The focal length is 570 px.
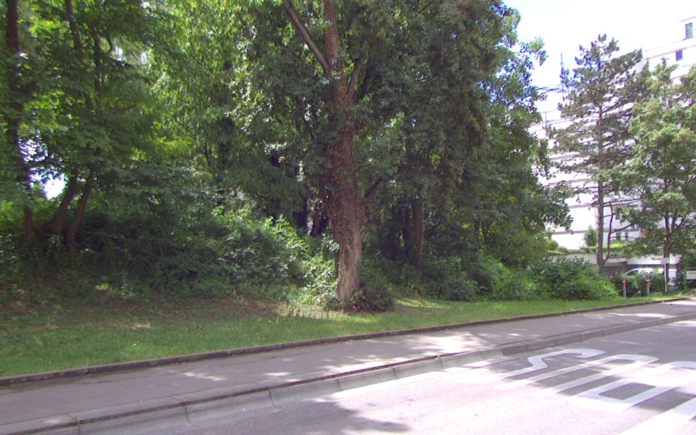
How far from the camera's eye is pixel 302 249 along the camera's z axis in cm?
1799

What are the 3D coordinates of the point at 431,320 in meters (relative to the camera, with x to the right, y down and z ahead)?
(1.64, 1.96, 11.25)

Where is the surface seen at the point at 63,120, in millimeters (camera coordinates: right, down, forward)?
(-5320, -1748, 10425)

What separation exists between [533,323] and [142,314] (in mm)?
8113

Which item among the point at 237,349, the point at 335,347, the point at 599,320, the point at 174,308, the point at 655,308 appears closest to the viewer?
the point at 237,349

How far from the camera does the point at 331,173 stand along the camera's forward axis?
1383 cm

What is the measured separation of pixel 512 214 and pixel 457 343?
16.0m

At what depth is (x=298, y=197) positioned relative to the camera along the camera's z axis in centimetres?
2244

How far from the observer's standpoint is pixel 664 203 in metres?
25.0

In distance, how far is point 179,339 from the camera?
8.47m

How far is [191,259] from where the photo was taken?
1371cm

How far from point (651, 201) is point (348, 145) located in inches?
669

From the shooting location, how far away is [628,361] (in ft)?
27.9

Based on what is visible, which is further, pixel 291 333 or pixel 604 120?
pixel 604 120

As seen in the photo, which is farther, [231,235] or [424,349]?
[231,235]

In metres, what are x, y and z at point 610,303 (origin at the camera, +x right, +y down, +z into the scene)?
(7.46, 2.38, 16.70)

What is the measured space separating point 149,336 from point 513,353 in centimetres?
583

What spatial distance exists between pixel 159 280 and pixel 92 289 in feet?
5.15

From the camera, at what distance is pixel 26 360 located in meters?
6.71

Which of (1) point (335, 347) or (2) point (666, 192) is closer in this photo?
(1) point (335, 347)

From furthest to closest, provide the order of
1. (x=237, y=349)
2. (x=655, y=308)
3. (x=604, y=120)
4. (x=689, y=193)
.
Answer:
(x=604, y=120) → (x=689, y=193) → (x=655, y=308) → (x=237, y=349)

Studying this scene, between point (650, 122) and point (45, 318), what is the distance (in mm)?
24724

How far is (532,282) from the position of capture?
74.7 feet
